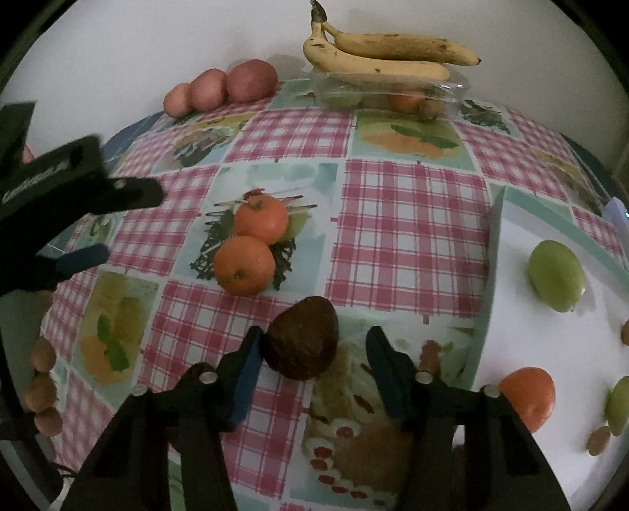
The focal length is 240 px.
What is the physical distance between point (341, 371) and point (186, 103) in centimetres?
46.1

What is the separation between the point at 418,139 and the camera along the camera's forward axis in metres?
0.193

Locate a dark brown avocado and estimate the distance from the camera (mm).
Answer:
[303, 340], 106 mm

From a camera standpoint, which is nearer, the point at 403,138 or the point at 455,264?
the point at 455,264

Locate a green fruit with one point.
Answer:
(556, 275)

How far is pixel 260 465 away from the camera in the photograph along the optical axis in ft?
0.329

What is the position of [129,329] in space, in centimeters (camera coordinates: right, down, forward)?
(-15.0, 4.9, 15.0)

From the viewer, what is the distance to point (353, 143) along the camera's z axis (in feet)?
0.645

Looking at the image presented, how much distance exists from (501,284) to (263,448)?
0.177 metres

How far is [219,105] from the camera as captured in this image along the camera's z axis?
30.8cm

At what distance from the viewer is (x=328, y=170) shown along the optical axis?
0.610 ft

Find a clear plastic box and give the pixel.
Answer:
[393,94]

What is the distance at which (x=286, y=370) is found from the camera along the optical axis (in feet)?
0.352

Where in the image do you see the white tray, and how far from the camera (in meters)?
(511,220), 0.139 meters

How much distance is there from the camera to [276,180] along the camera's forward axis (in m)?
0.191

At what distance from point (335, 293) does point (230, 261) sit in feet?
0.207

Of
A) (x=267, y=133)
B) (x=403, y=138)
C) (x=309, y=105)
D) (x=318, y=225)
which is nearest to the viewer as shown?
(x=318, y=225)

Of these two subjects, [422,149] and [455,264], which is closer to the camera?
[455,264]

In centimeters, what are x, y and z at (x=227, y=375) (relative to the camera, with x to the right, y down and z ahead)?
(-3.0, 3.7, 7.6)

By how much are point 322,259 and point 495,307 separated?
117 millimetres

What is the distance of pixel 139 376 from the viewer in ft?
0.431
